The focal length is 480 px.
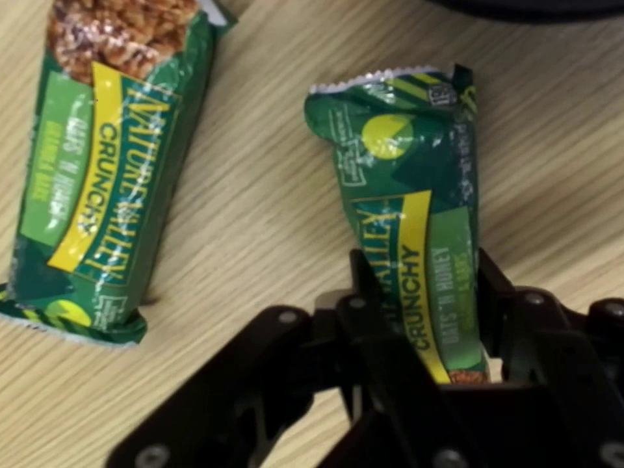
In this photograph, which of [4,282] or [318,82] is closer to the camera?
[318,82]

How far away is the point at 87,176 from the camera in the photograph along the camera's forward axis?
149 millimetres

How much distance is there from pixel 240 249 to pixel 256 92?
0.184 ft

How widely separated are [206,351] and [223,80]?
105mm

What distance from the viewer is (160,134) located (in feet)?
0.470

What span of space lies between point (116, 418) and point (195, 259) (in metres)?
0.087

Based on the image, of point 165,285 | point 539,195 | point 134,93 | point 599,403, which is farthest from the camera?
point 165,285

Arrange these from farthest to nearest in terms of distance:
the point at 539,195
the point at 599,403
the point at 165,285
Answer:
the point at 165,285 → the point at 539,195 → the point at 599,403

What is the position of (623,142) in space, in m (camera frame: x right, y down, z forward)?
(0.101, -0.030, 0.151)

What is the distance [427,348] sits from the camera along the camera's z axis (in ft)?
0.474

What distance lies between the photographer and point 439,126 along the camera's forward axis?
4.74 inches

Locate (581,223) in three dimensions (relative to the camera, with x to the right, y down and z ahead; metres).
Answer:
(0.093, -0.004, 0.161)

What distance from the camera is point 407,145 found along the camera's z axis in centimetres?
12.2

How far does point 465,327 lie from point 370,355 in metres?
0.055

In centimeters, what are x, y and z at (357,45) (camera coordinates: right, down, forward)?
(1.5, -6.0, 15.0)

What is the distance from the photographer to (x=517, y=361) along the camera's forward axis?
0.108 meters

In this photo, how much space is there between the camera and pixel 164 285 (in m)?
0.184

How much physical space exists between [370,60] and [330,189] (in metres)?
0.044

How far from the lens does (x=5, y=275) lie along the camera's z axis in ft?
0.620

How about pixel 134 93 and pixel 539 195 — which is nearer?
pixel 134 93

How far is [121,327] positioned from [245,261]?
0.050 meters

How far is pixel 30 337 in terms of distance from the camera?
198 millimetres

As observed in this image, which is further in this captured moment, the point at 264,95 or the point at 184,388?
the point at 264,95
